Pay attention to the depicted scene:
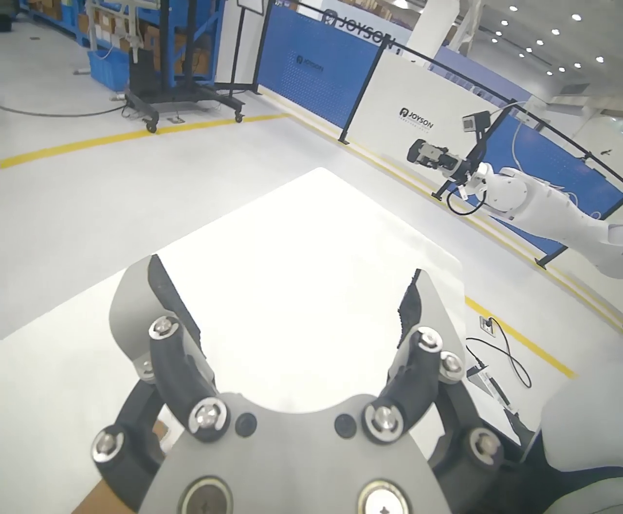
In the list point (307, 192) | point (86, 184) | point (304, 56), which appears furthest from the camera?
point (304, 56)

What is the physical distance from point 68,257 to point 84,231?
15.9cm

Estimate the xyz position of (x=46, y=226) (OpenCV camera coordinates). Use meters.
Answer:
(-1.138, -0.159, 0.974)

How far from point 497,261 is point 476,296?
877mm

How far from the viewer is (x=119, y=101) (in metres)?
1.939

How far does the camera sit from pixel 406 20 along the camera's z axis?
3488 millimetres

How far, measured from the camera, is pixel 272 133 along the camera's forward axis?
2.517 meters

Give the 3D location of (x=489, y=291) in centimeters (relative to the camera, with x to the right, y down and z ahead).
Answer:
(161.2, 25.2, 188.7)

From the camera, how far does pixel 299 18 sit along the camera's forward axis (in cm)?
261.1

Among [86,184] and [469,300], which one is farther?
[469,300]

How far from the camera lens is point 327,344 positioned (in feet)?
1.239

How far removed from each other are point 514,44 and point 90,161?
21.983 ft

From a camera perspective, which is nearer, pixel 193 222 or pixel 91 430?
pixel 91 430

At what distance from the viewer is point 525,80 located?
3.825 m

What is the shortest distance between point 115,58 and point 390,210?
2.945 m

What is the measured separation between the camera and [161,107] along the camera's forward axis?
2086 mm

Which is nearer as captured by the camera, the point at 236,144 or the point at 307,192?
the point at 307,192

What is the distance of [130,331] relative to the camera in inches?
3.44

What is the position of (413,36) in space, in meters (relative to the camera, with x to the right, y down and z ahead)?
(1.771, -3.446, 3.306)

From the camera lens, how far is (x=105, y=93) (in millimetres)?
1957

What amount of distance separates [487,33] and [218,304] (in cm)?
660.0

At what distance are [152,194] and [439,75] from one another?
2926mm

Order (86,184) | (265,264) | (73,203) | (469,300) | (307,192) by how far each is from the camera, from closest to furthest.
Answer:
1. (265,264)
2. (307,192)
3. (73,203)
4. (86,184)
5. (469,300)
